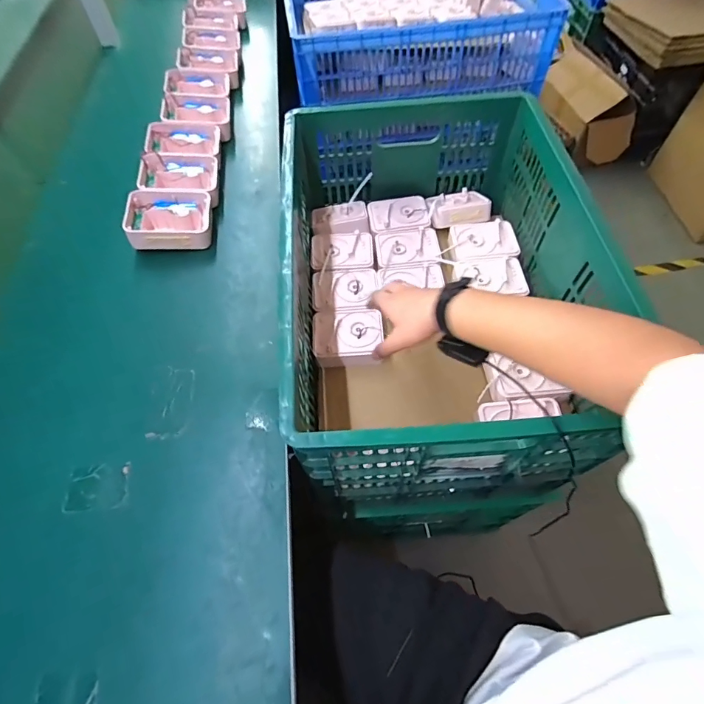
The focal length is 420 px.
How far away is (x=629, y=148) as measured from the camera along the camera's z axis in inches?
67.07

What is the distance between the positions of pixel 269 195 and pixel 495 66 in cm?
72.0

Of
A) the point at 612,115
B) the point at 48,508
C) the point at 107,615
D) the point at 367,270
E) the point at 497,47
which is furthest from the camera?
the point at 612,115

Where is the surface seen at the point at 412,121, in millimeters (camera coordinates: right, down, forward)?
(118, -452, 817)

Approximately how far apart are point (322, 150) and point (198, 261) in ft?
1.158

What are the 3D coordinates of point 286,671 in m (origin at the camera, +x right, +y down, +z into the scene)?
(-0.064, 0.312, 0.405)

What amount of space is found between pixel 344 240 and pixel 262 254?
0.679ft

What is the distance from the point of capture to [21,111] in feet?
3.605

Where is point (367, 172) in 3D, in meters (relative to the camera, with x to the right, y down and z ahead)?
(0.032, -0.382, 0.884)

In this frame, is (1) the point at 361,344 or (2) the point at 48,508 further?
(1) the point at 361,344

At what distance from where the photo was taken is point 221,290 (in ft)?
2.278

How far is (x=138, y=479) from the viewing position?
53.8cm

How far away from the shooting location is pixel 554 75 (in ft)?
5.771

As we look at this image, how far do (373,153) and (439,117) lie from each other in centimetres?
14.2

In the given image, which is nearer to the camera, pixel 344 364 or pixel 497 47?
pixel 344 364

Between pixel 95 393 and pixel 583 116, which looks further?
pixel 583 116

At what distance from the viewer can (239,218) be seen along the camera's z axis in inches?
29.44

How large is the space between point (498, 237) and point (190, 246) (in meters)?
0.575

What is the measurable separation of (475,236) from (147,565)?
2.514ft

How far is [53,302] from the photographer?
764 mm

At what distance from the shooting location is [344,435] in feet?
1.458

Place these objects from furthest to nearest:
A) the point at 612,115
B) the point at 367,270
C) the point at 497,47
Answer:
the point at 612,115, the point at 497,47, the point at 367,270

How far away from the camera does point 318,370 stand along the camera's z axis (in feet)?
2.403
